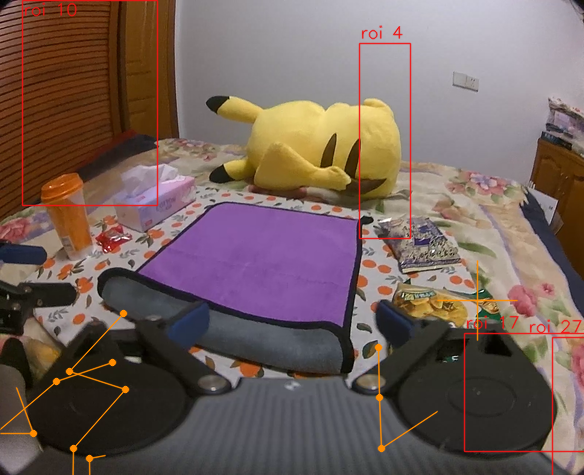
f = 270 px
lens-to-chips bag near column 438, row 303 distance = 0.257 metres
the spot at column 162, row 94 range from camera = 1.572 metres
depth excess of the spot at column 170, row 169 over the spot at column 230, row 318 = 0.228 metres
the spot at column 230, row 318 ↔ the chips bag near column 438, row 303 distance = 0.224 metres
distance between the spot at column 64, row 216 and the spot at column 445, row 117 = 1.750 metres
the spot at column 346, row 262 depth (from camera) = 0.382 metres
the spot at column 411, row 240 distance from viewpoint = 0.390 metres
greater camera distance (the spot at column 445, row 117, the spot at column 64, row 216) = the spot at column 445, row 117
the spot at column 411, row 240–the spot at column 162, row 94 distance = 1.937 metres
